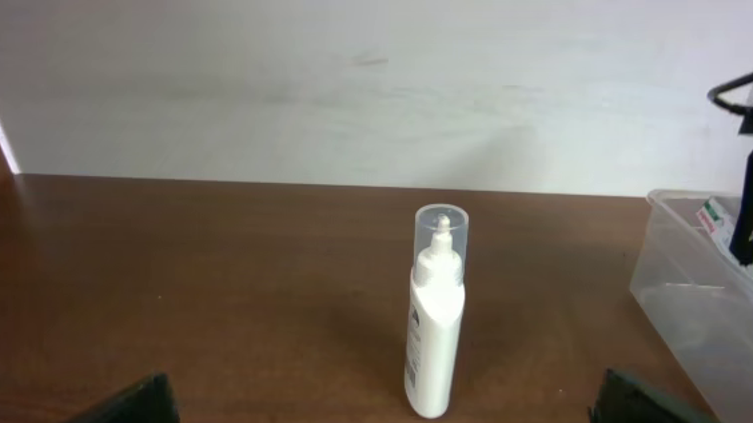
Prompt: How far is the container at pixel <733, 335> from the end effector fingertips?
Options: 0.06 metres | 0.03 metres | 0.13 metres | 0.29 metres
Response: 0.29 metres

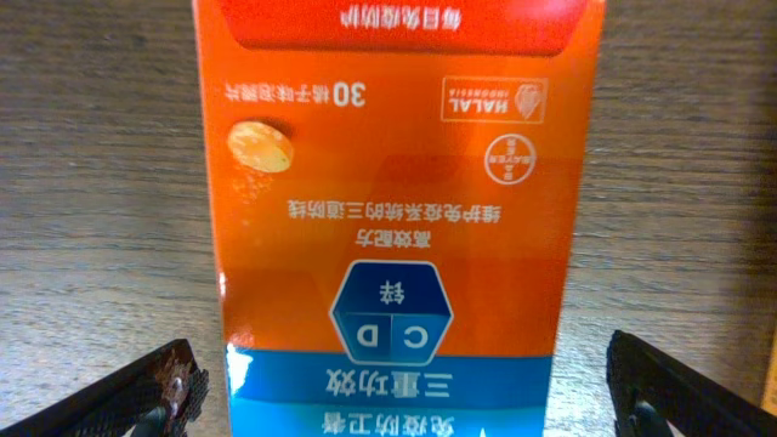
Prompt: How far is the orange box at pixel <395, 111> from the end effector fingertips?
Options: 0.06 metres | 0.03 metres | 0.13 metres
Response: 0.06 metres

